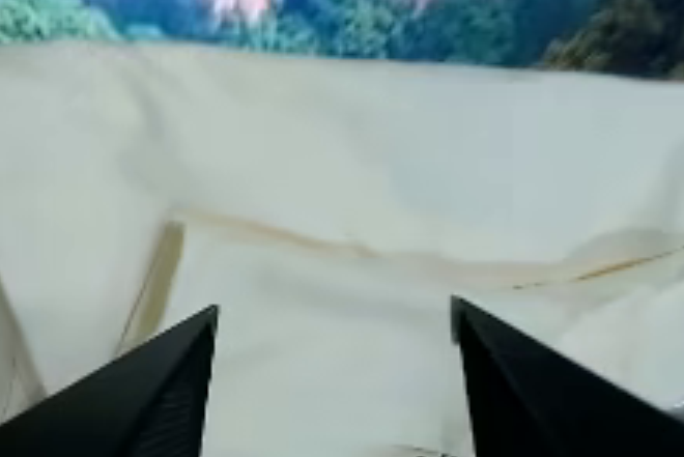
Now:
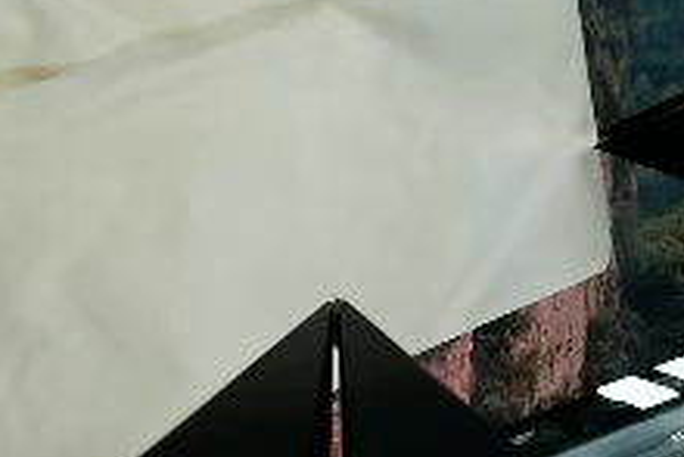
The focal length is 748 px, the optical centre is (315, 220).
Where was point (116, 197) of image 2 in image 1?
[369, 303]
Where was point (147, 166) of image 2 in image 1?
[403, 277]
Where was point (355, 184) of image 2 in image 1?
[570, 308]
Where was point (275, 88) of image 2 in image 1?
[531, 213]
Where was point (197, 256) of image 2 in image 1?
[420, 360]
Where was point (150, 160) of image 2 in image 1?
[408, 271]
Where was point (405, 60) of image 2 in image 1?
[650, 198]
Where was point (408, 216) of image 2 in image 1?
[604, 340]
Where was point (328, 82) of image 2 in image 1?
[577, 211]
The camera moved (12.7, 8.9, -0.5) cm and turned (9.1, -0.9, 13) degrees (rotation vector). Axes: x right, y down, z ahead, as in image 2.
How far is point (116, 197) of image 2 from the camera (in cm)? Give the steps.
Same point in image 1: (369, 303)
Lens distortion: small
Corrected for the turn = (369, 303) rotated by (-9.1, 0.9, -13) degrees = (414, 409)
Disparity in x = 414 - 116 = 298 px
Pixels from centre = 414 - 315 = 99 px
Depth = (focal length * move right - pixels from centre * move ahead) / disparity = (748 * 12.7 - 99 * (-0.5)) / 298 = (9499.6 - (-49.5)) / 298 = 9549.1 / 298 = 32.0 cm
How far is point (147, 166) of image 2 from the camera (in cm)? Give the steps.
Same point in image 1: (403, 277)
Lens distortion: small
Corrected for the turn = (403, 277) rotated by (-9.1, 0.9, -13) degrees = (442, 375)
Disparity in x = 442 - 147 = 295 px
Pixels from centre = 442 - 315 = 127 px
Depth = (focal length * move right - pixels from centre * move ahead) / disparity = (748 * 12.7 - 127 * (-0.5)) / 295 = (9499.6 - (-63.5)) / 295 = 9563.1 / 295 = 32.4 cm
